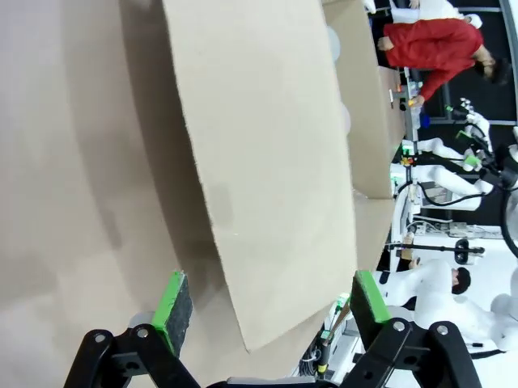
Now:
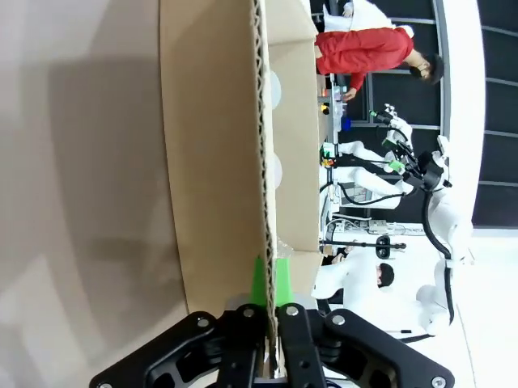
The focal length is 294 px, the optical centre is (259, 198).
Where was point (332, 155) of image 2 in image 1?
[411, 153]
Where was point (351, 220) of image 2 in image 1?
[432, 222]
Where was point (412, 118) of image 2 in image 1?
[489, 113]
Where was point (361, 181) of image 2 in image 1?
[441, 180]
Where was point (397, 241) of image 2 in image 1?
[476, 245]
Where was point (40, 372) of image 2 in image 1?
[39, 368]
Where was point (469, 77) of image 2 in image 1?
out of view
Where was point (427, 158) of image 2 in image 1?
[504, 153]
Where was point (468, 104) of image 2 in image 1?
out of view
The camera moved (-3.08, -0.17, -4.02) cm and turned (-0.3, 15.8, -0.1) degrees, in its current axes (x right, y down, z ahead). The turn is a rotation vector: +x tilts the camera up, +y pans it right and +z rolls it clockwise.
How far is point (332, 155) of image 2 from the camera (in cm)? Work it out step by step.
Match in image 1: (411, 153)
Lens distortion: too large to triangulate
Estimated depth ≈ 255.9 cm
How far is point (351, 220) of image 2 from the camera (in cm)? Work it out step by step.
Match in image 1: (432, 222)
Lens distortion: too large to triangulate
Estimated depth ≈ 490.7 cm
